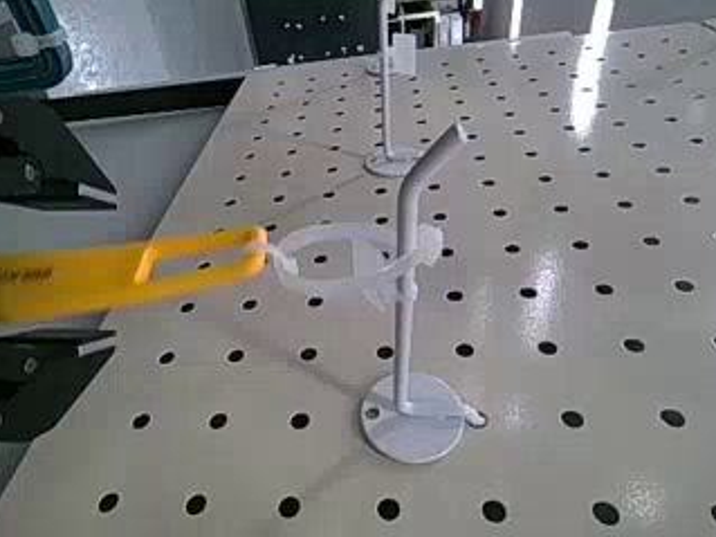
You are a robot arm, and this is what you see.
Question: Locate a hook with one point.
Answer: (405, 290)

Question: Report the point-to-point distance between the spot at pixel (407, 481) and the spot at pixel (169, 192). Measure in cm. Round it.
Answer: 29 cm

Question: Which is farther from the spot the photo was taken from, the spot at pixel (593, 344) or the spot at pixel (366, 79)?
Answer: the spot at pixel (366, 79)

